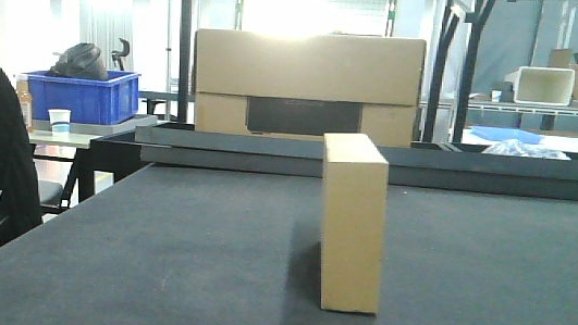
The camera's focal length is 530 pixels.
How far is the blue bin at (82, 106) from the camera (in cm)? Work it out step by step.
Real size ≈ 14.3 cm
Endpoints: (82, 79), (82, 122)
Size in pixels = 122 - 79 = 43 px
Distance = focal length * real size / size in pixels = 530 * 14.3 / 43 = 176.3 cm
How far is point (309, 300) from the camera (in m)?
0.554
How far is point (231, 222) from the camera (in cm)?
80.7
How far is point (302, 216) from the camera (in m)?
0.859
